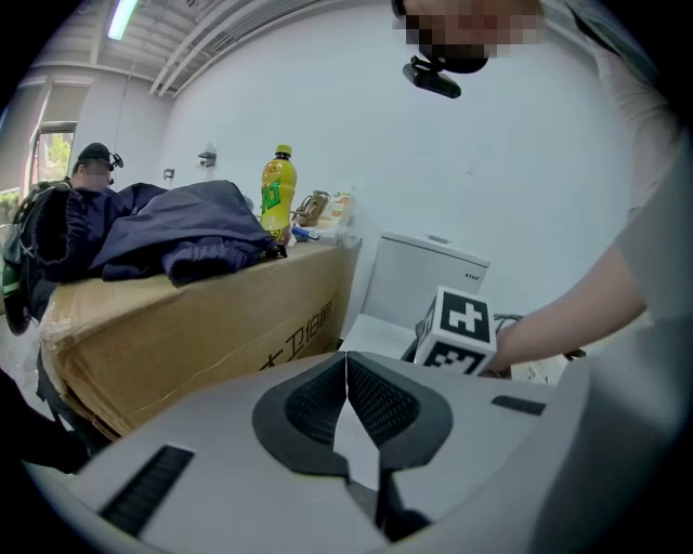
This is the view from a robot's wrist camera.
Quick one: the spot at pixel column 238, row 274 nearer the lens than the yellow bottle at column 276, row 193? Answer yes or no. Yes.
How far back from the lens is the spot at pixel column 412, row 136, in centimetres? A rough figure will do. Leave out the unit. 55
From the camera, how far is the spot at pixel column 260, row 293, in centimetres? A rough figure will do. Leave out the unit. 21
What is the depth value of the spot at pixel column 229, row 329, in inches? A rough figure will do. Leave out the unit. 7
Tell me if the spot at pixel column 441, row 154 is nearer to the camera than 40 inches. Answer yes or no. Yes.
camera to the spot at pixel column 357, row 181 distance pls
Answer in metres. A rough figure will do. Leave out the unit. 0.68
